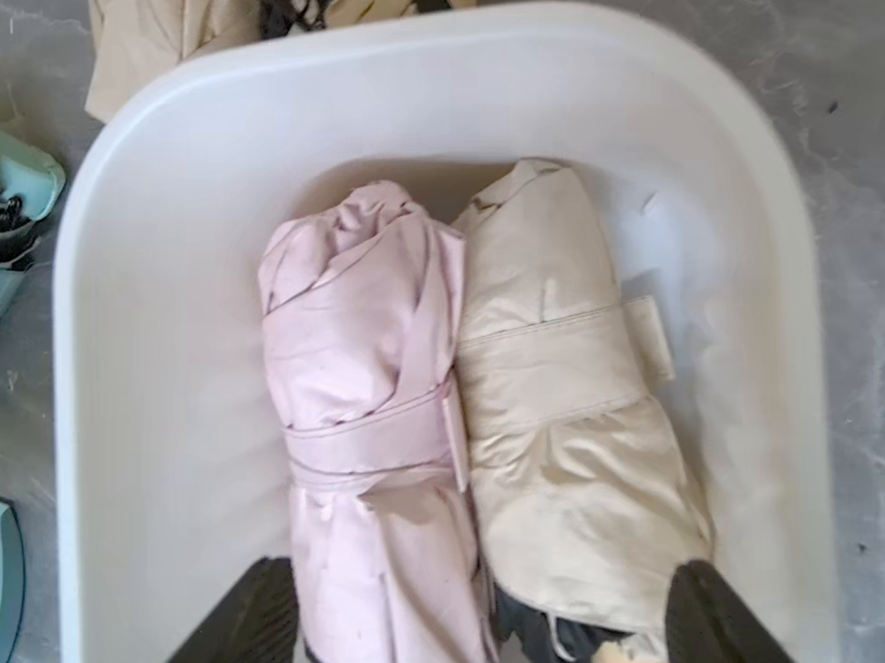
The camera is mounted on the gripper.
Prompt: Judging by the photo, are the gripper fingertips left of the pink umbrella at x=371, y=376 or right of it?
Response: Right

Prompt: Does a forward translation of 90 millimeters carry the gripper's fingertips past the point level with the white storage box at x=428, y=44? Answer yes or no.
Response: Yes

Prompt: In the image, is the white storage box at x=428, y=44 down or up with respect to the pink umbrella at x=371, y=376?
Response: Up

